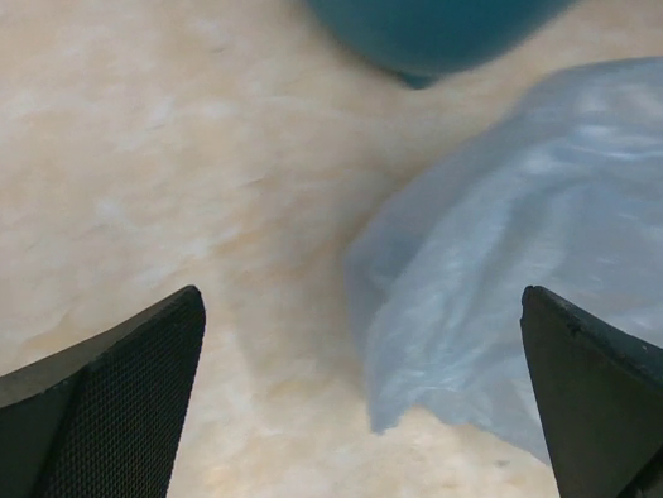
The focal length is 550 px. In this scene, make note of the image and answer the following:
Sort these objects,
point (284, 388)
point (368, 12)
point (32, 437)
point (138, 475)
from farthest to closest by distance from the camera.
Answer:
point (284, 388), point (368, 12), point (138, 475), point (32, 437)

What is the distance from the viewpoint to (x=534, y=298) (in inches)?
5.30

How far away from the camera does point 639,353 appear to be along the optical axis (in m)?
0.09

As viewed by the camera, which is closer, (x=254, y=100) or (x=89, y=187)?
(x=89, y=187)

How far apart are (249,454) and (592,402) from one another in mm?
262

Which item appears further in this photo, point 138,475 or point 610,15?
point 610,15

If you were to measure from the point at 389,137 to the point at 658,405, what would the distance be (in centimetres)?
32.0

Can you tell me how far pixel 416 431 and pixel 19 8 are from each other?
1.172 ft

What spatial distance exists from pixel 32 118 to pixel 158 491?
276mm

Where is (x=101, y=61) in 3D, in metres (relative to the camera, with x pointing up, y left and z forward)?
(0.115, 0.141, 0.338)

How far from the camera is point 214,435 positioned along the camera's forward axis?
0.32 metres

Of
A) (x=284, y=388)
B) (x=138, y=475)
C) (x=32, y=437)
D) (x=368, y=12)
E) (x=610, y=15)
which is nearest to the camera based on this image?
(x=32, y=437)

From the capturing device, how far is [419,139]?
38.6cm

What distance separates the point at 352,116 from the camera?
1.231ft

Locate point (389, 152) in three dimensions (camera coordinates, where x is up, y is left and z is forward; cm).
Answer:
(6.8, -4.1, 37.8)

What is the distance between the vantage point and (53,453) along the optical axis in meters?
0.08

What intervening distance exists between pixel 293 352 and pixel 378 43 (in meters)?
0.20

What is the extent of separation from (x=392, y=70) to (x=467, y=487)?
0.922 ft

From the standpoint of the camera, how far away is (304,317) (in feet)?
1.14

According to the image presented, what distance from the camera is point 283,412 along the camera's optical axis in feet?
1.10

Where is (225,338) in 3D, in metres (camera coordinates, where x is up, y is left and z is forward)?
(-0.053, 0.063, 0.333)

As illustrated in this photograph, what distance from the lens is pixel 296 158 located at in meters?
0.36

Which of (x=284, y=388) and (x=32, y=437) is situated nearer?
(x=32, y=437)
